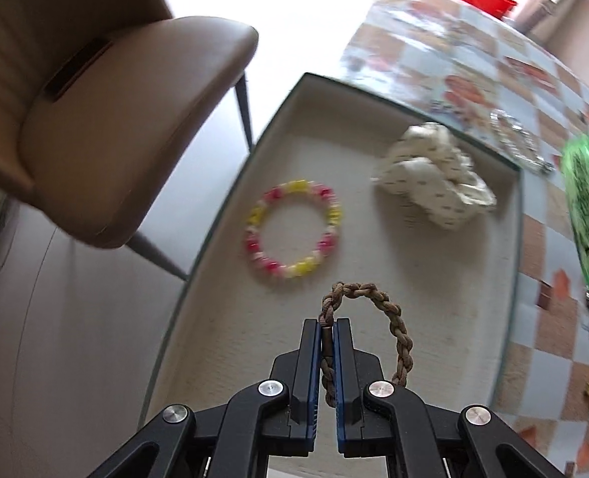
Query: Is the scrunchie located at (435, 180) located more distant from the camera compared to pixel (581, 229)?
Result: yep
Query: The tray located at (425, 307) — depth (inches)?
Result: The camera is 7.8 in from the tray located at (425, 307).
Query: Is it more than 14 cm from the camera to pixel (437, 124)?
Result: yep
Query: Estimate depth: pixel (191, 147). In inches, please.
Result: I'd estimate 34.6 in.
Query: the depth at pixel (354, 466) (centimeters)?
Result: About 16.1 cm from the camera.
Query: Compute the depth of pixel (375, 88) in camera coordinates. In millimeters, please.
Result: Maybe 269 mm.
